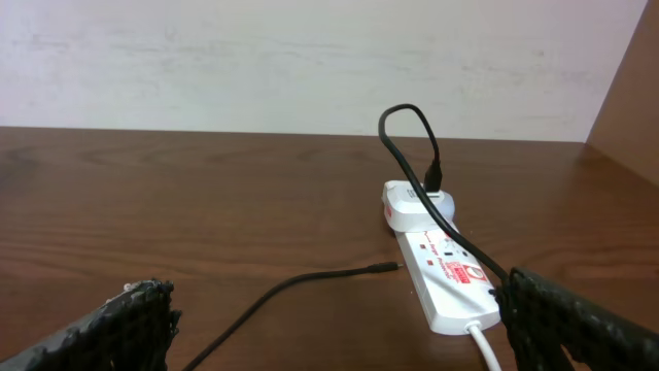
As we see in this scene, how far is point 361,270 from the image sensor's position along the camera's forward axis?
329 millimetres

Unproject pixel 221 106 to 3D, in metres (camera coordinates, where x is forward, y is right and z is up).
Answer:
(0.577, -0.181, 0.134)

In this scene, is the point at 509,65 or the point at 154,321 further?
the point at 509,65

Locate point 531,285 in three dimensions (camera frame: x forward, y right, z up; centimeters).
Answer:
(8.2, 5.1, -2.5)

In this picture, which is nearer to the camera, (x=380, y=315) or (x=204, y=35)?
(x=380, y=315)

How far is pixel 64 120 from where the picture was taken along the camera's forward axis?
57.5 cm

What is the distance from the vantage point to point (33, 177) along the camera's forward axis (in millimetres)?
445

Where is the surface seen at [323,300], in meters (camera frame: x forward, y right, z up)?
(0.297, -0.002, -0.103)

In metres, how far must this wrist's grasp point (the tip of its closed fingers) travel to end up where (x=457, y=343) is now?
0.221

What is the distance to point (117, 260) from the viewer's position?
326 millimetres

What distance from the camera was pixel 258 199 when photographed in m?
0.428

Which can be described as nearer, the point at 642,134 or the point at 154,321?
the point at 154,321

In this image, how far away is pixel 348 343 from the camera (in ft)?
0.862

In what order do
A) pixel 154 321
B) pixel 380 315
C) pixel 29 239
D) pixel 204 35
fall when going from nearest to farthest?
pixel 154 321 < pixel 380 315 < pixel 29 239 < pixel 204 35

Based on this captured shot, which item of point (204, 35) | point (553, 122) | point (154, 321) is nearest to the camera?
point (154, 321)

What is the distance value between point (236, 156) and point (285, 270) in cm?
25.9

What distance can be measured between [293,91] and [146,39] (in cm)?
24.1

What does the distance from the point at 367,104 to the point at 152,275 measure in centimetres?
42.8

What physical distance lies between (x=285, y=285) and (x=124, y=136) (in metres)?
0.440

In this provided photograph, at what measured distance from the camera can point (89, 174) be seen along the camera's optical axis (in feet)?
1.499

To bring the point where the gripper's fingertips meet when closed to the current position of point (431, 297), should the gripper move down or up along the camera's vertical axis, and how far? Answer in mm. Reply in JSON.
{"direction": "down", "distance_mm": 59}

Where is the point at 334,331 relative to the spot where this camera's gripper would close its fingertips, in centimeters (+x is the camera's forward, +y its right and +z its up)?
(17.6, 0.7, -8.5)

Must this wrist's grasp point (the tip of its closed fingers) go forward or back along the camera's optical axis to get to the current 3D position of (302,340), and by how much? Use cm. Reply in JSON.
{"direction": "forward", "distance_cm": 16.8}

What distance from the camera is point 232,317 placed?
0.910ft

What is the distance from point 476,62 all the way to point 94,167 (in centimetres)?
62.0

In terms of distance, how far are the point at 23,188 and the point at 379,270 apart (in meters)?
0.457

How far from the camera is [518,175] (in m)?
0.518
